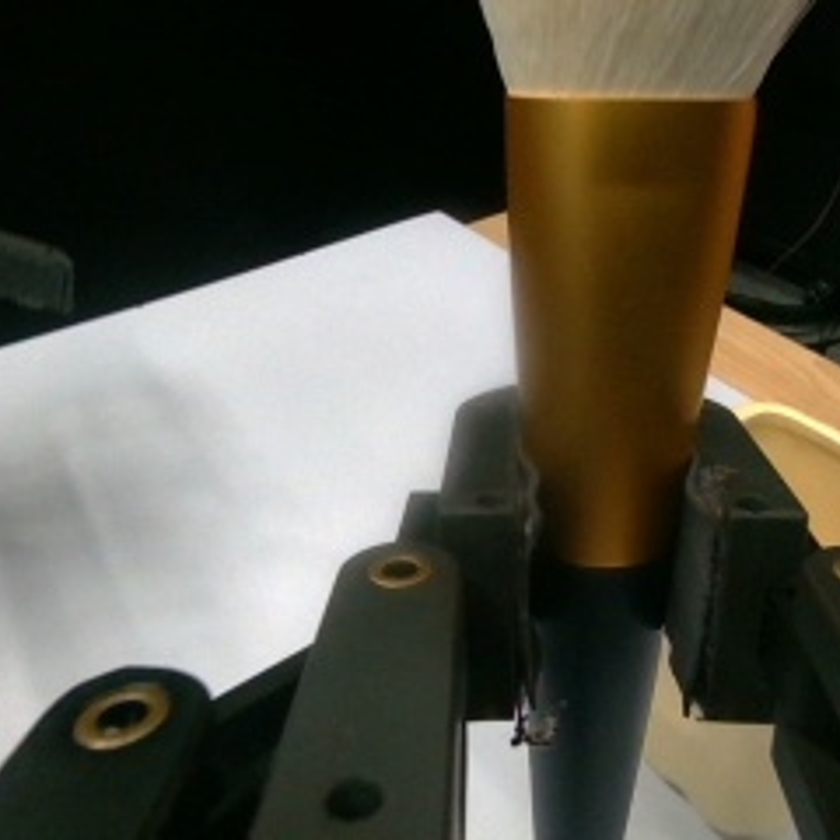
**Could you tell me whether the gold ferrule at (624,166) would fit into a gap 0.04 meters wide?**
Yes

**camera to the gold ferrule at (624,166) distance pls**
About 6.5 centimeters

